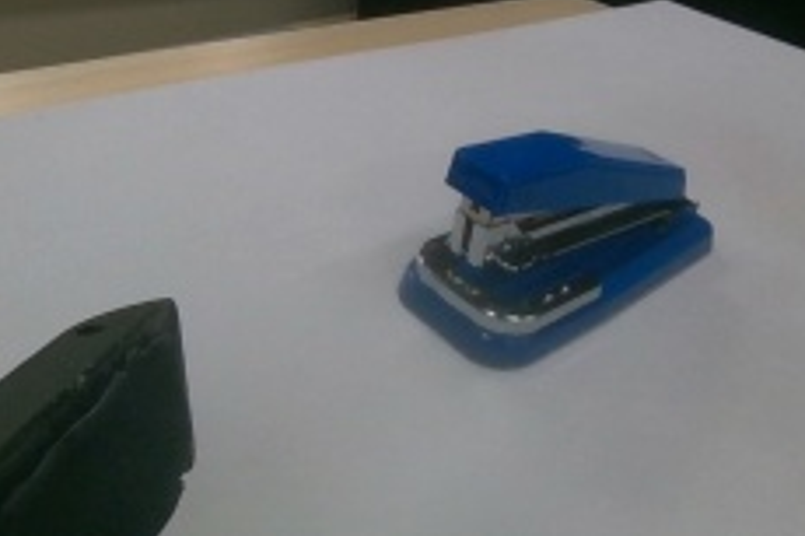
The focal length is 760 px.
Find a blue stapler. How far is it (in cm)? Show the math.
Pixel: (579, 225)
Edges: (413, 308), (655, 155)
Size in the image = √((655 - 413)² + (308 - 155)²) = 286 px
Physical size ≈ 10.6 cm
Depth = focal length · physical size / size in the image = 760 · 10.6 / 286 = 28.2 cm
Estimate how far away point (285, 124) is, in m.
0.36
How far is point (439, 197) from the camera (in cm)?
32.6
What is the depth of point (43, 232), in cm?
26.9
